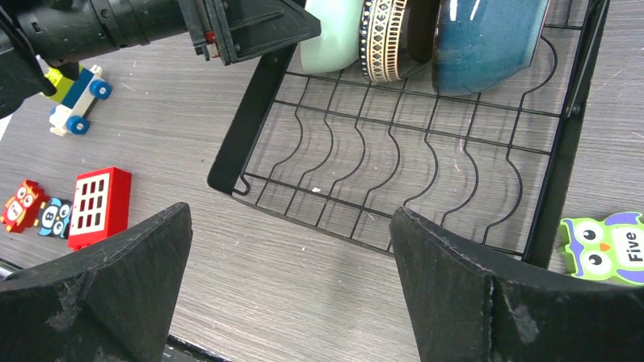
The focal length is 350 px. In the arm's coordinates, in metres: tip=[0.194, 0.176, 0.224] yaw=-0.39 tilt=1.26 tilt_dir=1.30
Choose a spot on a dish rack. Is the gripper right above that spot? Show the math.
Dish rack: pixel (412, 152)
Going straight down, the gripper lands at: (371, 263)
Gap right in the picture: about 0.051 m
Gap up in the picture: about 0.105 m
Picture right, in the arm's axes = (cos(yaw), sin(yaw)) = (cos(-0.39), sin(-0.39)) = (0.925, -0.380)
Picture up, in the arm's axes = (-sin(yaw), cos(yaw)) = (0.380, 0.925)
Move = gap right * picture right + gap up * picture up = 0.051 * (0.925, -0.380) + 0.105 * (0.380, 0.925) = (0.087, 0.078) m
New position = tip + move = (0.194, 0.176) + (0.087, 0.078) = (0.281, 0.254) m
Distance to move = sqrt(0.087^2 + 0.078^2) = 0.117 m
Lined up (within 0.02 m)? 0.117 >= 0.02, so no
